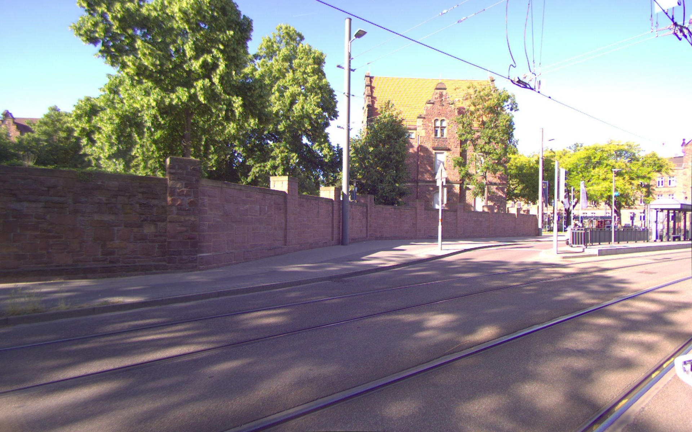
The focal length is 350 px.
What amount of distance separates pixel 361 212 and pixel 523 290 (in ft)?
43.9

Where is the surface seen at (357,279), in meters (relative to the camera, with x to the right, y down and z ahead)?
(0.23, 1.46, 8.91)

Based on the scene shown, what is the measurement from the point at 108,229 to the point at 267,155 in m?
25.6

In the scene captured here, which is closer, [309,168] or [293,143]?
[293,143]

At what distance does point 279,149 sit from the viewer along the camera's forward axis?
3177cm

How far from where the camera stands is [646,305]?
6526 mm

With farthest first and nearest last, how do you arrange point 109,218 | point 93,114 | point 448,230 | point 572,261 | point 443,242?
point 448,230 > point 443,242 > point 93,114 > point 572,261 > point 109,218

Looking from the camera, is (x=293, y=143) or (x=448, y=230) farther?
(x=293, y=143)

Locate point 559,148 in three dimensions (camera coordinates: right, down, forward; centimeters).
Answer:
(3398, -1092, 5712)

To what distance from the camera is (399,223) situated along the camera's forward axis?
76.8ft

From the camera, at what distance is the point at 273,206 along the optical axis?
12296 millimetres

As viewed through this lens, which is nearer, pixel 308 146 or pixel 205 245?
pixel 205 245

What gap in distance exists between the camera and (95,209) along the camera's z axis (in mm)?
8015

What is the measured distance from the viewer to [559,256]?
14784 millimetres

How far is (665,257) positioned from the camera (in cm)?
1542

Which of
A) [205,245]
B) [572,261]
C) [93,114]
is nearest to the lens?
[205,245]

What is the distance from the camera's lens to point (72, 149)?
59.2 meters

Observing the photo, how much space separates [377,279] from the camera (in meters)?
8.76

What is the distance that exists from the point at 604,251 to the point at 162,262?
63.4 ft

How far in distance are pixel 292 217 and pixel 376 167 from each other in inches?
557

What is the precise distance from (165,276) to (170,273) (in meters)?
0.48

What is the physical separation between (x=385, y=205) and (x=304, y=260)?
1219 centimetres

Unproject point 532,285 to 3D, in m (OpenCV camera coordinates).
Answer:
(4.35, 1.52, 8.40)
